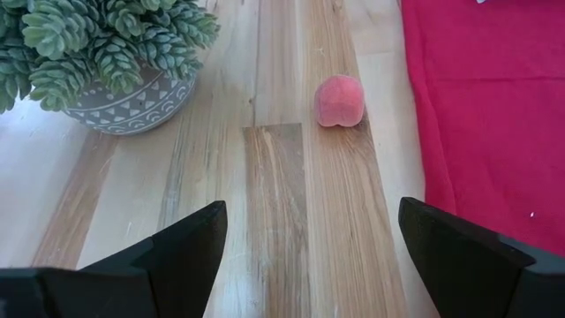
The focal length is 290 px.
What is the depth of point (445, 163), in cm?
16.0
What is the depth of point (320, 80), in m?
0.21
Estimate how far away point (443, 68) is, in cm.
19.7
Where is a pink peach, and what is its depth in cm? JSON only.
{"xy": [340, 100], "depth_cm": 17.1}
